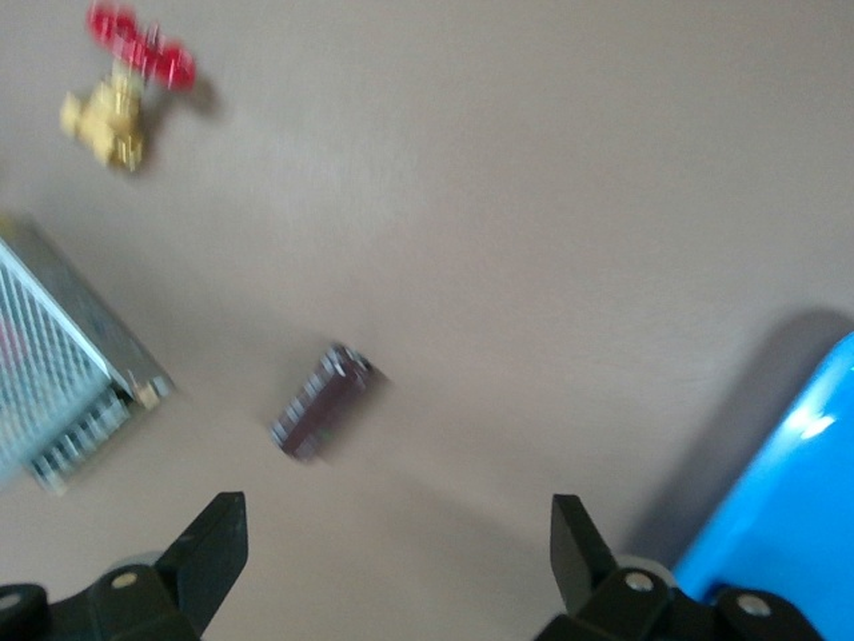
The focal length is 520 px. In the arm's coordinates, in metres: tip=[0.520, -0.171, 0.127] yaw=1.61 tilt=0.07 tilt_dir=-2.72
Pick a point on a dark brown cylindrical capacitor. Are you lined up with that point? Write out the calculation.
Dark brown cylindrical capacitor: pixel (342, 374)
Where the gripper would land: (420, 427)
Gap right in the picture: about -0.039 m
Gap up in the picture: about 0.035 m
Picture right, in the arm's axes = (cos(yaw), sin(yaw)) = (cos(1.61), sin(1.61)) = (-0.039, 0.999)
Picture up, in the arm's axes = (-sin(yaw), cos(yaw)) = (-0.999, -0.039)
Move = gap right * picture right + gap up * picture up = -0.039 * (-0.039, 0.999) + 0.035 * (-0.999, -0.039) = (-0.033, -0.040) m
Target = tip + move = (0.520, -0.171) + (-0.033, -0.040) = (0.487, -0.211) m
Length of the move = sqrt((-0.033)^2 + (-0.040)^2) = 0.052 m
Lined up (within 0.02 m)? 0.052 >= 0.02, so no
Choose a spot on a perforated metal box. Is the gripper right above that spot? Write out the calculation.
Perforated metal box: pixel (75, 373)
Where the gripper would land: (420, 427)
Gap right in the picture: about -0.179 m
Gap up in the picture: about 0.038 m
Picture right, in the arm's axes = (cos(yaw), sin(yaw)) = (cos(1.61), sin(1.61)) = (-0.039, 0.999)
Picture up, in the arm's axes = (-sin(yaw), cos(yaw)) = (-0.999, -0.039)
Move = gap right * picture right + gap up * picture up = -0.179 * (-0.039, 0.999) + 0.038 * (-0.999, -0.039) = (-0.031, -0.180) m
Target = tip + move = (0.520, -0.171) + (-0.031, -0.180) = (0.489, -0.351) m
Length of the move = sqrt((-0.031)^2 + (-0.180)^2) = 0.183 m
Lined up (within 0.02 m)? 0.183 >= 0.02, so no
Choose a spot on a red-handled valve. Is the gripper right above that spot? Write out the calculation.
Red-handled valve: pixel (164, 60)
Where the gripper would land: (420, 427)
Gap right in the picture: about -0.123 m
Gap up in the picture: about 0.198 m
Picture right, in the arm's axes = (cos(yaw), sin(yaw)) = (cos(1.61), sin(1.61)) = (-0.039, 0.999)
Picture up, in the arm's axes = (-sin(yaw), cos(yaw)) = (-0.999, -0.039)
Move = gap right * picture right + gap up * picture up = -0.123 * (-0.039, 0.999) + 0.198 * (-0.999, -0.039) = (-0.193, -0.131) m
Target = tip + move = (0.520, -0.171) + (-0.193, -0.131) = (0.327, -0.302) m
Length of the move = sqrt((-0.193)^2 + (-0.131)^2) = 0.233 m
Lined up (within 0.02 m)? 0.233 >= 0.02, so no
